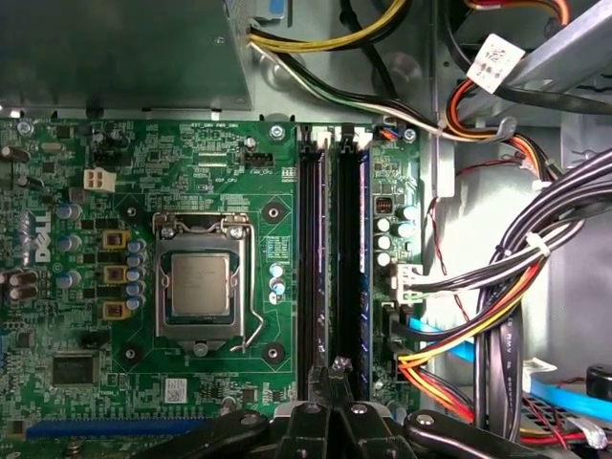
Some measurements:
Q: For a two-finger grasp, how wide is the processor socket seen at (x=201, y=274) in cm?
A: 3
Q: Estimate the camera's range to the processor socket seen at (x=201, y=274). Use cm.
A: 20
